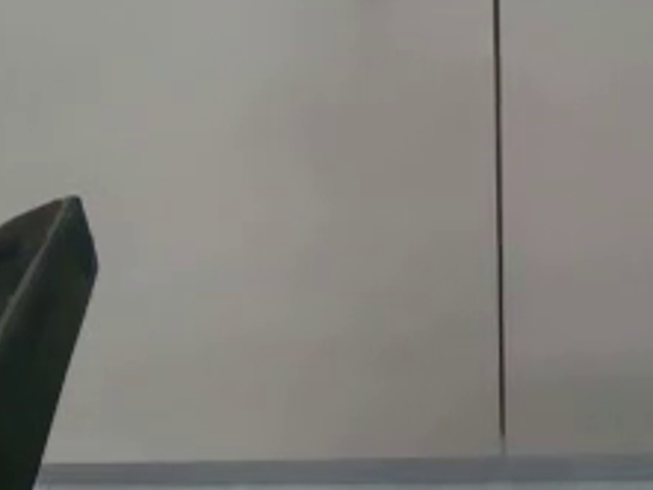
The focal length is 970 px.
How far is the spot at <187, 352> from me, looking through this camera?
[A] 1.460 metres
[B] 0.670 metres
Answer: B
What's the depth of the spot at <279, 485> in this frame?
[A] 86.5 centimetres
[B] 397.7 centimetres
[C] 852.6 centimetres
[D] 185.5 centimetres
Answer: A
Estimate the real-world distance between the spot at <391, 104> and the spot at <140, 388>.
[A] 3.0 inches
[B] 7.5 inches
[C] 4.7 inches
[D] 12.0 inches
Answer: D
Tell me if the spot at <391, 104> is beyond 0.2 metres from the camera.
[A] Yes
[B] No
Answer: A
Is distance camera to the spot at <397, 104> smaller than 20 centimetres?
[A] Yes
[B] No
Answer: B
